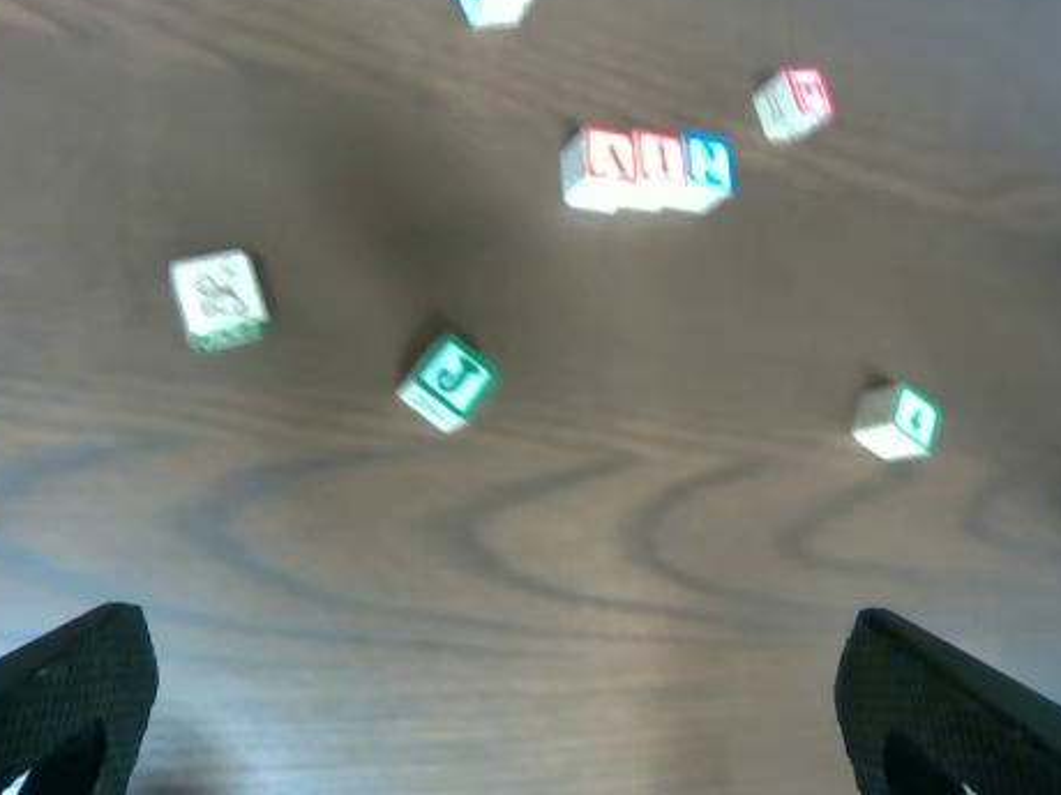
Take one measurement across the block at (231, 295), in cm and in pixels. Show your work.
True size ≈ 3.1 cm
Edges: (182, 310), (259, 288)
Size in pixels = √((259 - 182)² + (310 - 288)²) = 80 px
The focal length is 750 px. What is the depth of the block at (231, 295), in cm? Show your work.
Depth = focal length · true size / size in pixels = 750 · 3.1 / 80 = 29.1 cm
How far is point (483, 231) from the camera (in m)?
0.385
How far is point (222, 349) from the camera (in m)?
0.327
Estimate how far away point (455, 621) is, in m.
0.337
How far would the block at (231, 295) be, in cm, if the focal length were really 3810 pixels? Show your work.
Depth = focal length · true size / size in pixels = 3810 · 3.1 / 80 = 147.6 cm
